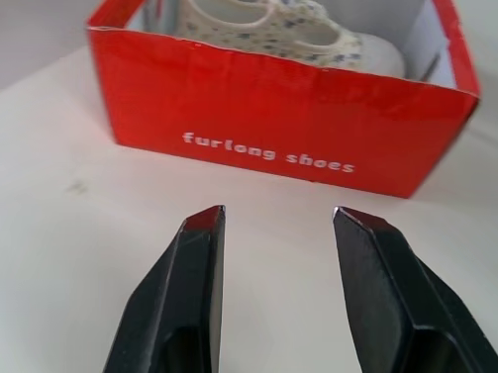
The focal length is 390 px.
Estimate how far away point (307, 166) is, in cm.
23.9
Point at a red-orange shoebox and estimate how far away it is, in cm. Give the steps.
Position in the image: (184, 98)
Opposite edges: (100, 79), (476, 79)
Apparent size = 476 - 100 = 376 px
Actual size ~ 20.1 cm
Distance = focal length * actual size / apparent size = 390 * 20.1 / 376 = 20.8 cm
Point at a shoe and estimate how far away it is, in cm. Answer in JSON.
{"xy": [285, 26], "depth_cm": 26.6}
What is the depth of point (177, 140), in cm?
24.0
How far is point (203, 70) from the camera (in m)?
0.198
